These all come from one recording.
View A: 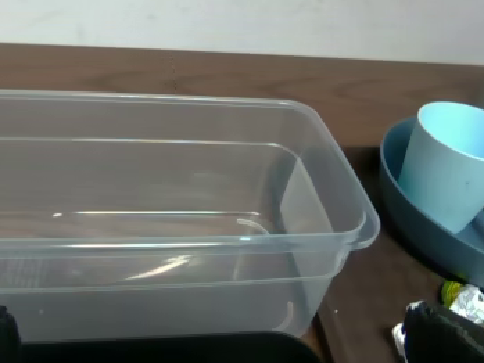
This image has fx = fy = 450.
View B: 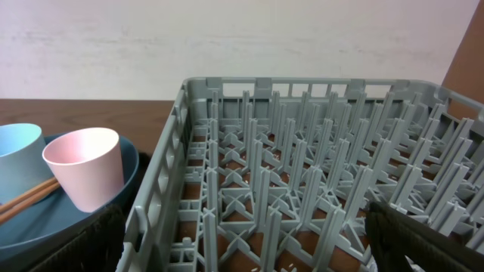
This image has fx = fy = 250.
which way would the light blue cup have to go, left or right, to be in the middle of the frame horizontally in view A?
Left
